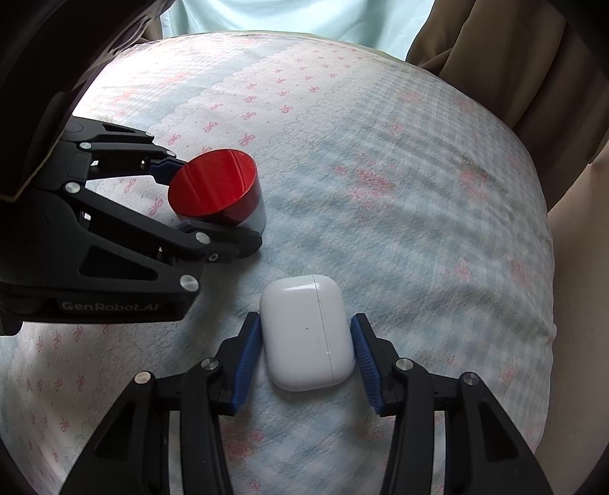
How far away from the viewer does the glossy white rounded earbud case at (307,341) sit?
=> 10.2 cm
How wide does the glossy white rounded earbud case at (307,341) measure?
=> 4.1 cm
